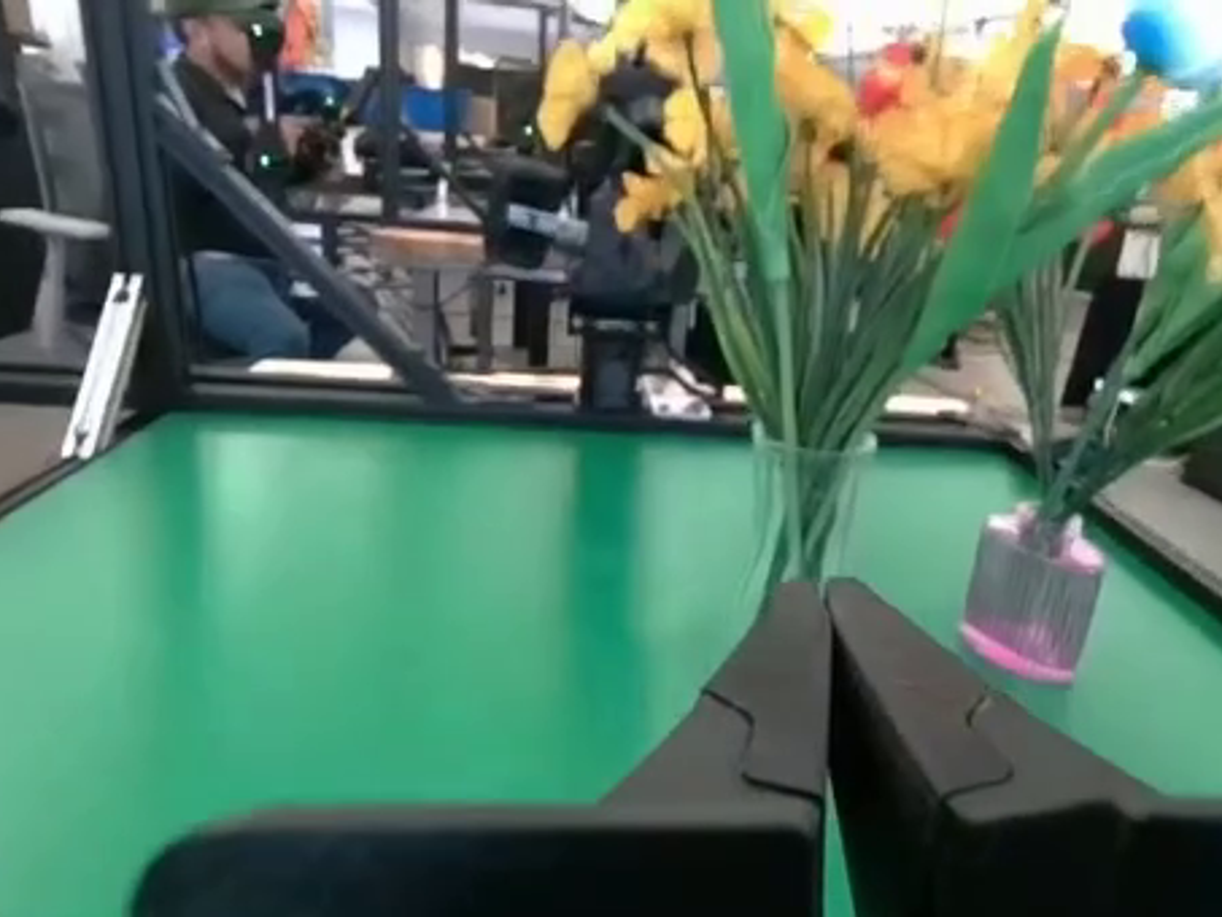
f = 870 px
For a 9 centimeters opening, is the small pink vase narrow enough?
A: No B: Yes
B
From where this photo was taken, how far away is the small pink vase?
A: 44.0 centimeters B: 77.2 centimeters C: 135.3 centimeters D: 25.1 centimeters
A
